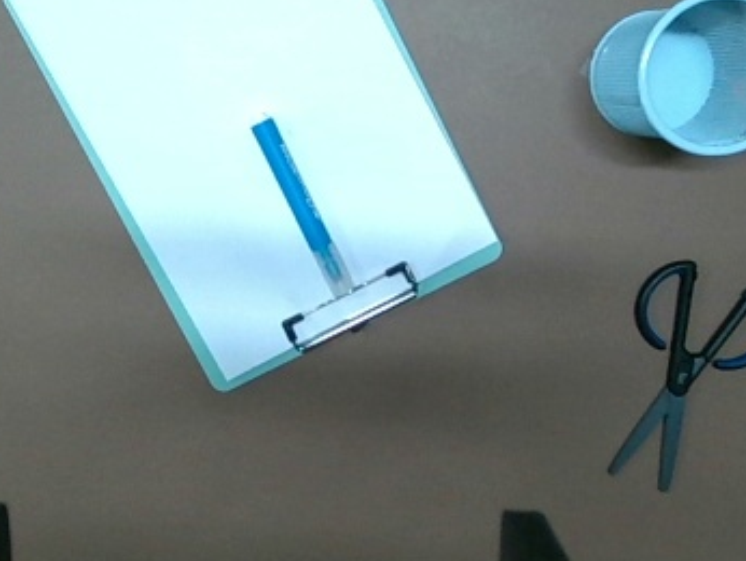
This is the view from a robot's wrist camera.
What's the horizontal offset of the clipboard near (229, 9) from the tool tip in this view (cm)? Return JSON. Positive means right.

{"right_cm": -4.3}

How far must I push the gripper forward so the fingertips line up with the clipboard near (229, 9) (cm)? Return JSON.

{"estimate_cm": 40.5}

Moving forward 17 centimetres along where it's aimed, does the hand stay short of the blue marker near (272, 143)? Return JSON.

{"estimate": true}

